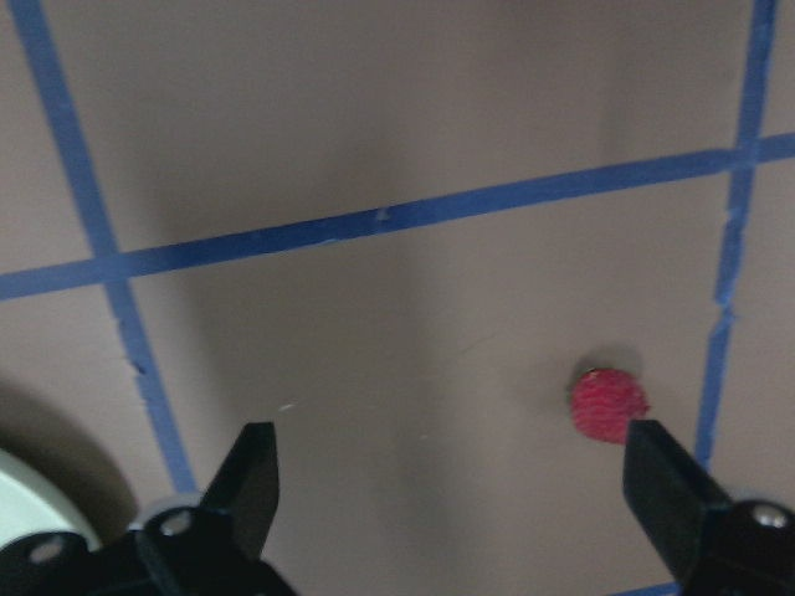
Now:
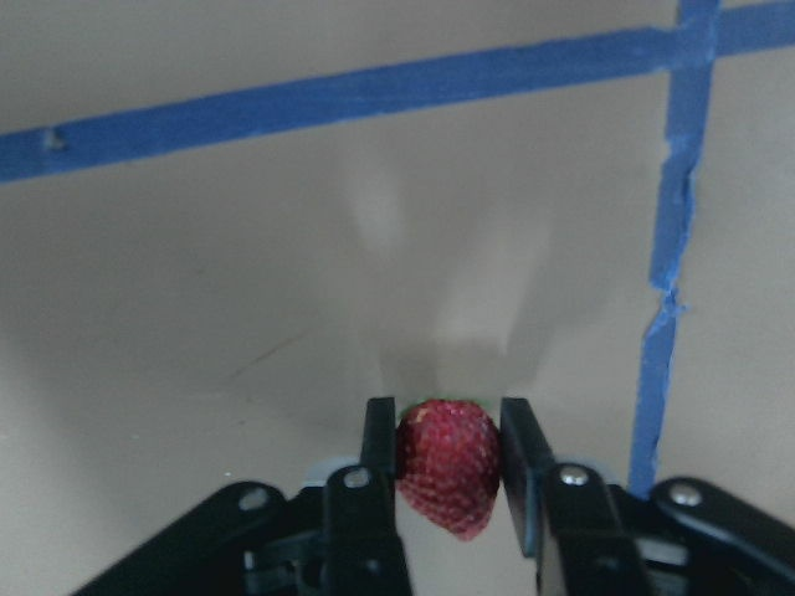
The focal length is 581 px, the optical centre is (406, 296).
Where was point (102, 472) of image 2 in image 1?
[351, 431]
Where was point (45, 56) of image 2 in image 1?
[389, 169]
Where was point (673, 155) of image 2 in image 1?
[731, 220]
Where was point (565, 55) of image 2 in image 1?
[671, 164]
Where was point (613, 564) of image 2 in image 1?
on the gripper
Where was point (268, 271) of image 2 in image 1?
[485, 292]
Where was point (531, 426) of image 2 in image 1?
on the gripper
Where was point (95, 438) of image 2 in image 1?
[353, 406]
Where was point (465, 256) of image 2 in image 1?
[603, 282]
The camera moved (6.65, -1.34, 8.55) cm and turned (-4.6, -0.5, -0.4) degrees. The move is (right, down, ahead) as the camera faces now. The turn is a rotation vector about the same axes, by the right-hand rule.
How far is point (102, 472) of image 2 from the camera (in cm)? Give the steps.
In image 1: (351, 431)
Lens distortion: small
With the camera's turn undone = (351, 431) rotated by (4.6, 0.5, 0.4) degrees = (356, 382)
Parallax in x = 356 - 102 = 254 px
Pixels from centre = 356 - 406 = -50 px
Depth = (focal length * move right - pixels from centre * move ahead) / parallax = (581 * 6.65 - (-50) * 8.55) / 254 = (3863.65 - (-427.5)) / 254 = 4291.15 / 254 = 16.9 cm
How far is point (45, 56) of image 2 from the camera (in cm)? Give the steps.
In image 1: (389, 169)
Lens distortion: small
With the camera's turn undone = (389, 169) rotated by (4.6, 0.5, 0.4) degrees = (395, 119)
Parallax in x = 395 - 45 = 350 px
Pixels from centre = 395 - 406 = -11 px
Depth = (focal length * move right - pixels from centre * move ahead) / parallax = (581 * 6.65 - (-11) * 8.55) / 350 = (3863.65 - (-94.05)) / 350 = 3957.7 / 350 = 11.3 cm
